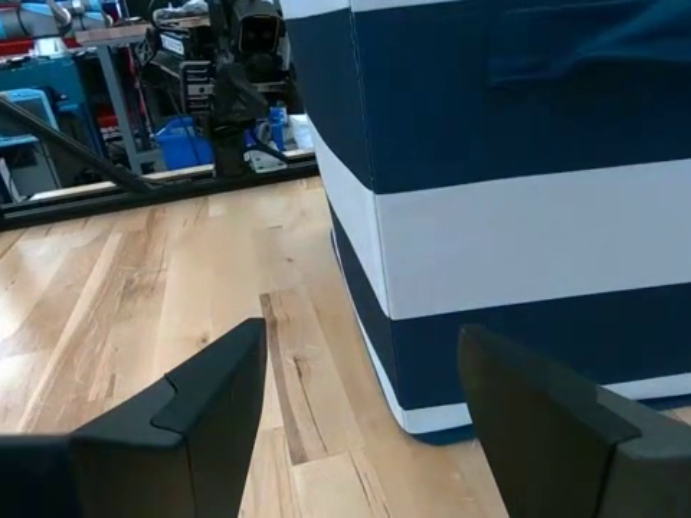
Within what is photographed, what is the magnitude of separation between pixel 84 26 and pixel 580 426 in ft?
9.611

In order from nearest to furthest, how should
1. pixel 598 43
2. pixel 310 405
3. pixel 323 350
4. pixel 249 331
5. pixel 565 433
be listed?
pixel 565 433, pixel 249 331, pixel 598 43, pixel 310 405, pixel 323 350

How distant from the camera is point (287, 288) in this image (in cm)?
43.8

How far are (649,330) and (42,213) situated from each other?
740 mm

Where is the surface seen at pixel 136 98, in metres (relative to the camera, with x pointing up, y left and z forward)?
(0.923, 1.206, 2.611)

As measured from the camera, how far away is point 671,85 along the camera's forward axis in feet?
0.571

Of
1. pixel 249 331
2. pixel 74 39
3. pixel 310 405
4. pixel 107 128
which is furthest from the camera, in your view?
pixel 107 128

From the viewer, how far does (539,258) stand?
208 mm

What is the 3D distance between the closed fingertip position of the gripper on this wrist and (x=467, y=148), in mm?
101

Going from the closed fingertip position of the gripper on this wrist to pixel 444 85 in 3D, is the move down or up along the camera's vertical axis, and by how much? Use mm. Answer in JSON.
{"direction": "up", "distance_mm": 80}

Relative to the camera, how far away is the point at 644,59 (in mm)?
167

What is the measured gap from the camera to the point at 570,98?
0.565 feet

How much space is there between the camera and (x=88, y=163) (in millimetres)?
649

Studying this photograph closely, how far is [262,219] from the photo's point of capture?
0.597 meters

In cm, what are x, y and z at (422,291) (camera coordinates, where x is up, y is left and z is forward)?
(-1.5, -3.4, 21.1)

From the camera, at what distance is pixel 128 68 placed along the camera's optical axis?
2.503m

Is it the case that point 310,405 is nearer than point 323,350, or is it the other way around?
point 310,405

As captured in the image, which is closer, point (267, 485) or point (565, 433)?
point (565, 433)

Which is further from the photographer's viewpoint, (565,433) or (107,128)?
(107,128)

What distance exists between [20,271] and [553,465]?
0.614 m

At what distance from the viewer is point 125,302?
1.449ft

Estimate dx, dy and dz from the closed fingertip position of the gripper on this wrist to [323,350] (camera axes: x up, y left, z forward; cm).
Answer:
(-5.0, 2.2, 24.4)

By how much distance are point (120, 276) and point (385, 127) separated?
1.355 ft

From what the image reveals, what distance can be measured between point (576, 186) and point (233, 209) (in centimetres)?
51.1

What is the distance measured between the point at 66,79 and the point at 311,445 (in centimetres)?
254.8

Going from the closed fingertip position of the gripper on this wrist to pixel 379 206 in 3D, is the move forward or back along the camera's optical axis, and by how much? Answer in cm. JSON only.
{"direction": "forward", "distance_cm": 7.8}

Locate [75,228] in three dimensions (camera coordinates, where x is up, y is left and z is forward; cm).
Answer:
(4.4, 38.0, 63.4)
